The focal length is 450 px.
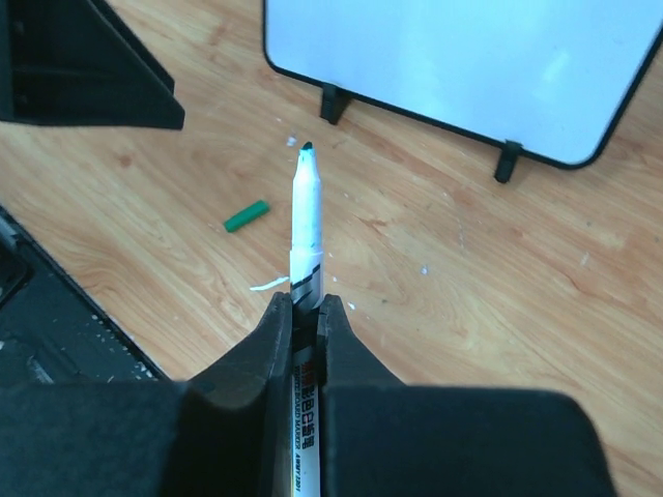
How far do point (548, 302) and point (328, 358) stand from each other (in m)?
0.282

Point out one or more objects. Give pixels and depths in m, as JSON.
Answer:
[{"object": "marker", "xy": [307, 222], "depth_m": 0.126}]

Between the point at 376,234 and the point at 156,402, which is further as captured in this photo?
the point at 376,234

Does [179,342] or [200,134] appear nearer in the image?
[179,342]

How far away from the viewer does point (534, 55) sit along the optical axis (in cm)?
29.6

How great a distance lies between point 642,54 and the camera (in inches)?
10.45

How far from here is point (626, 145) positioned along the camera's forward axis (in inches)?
13.75

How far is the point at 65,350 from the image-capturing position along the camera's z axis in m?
0.385

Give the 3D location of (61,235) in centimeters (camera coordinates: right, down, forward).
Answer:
(-26.2, -1.3, 42.8)

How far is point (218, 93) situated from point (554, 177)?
0.323m

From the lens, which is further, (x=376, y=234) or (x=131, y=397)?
(x=376, y=234)

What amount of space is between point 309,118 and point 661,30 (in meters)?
0.265

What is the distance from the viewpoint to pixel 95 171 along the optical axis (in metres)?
0.446

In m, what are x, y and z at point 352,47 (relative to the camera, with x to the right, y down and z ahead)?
(0.017, -0.164, 0.359)

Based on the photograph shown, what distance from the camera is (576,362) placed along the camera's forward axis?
1.008 feet

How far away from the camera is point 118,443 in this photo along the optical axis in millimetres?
31

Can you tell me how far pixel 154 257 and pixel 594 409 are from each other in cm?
36.4

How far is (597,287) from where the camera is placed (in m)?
0.320
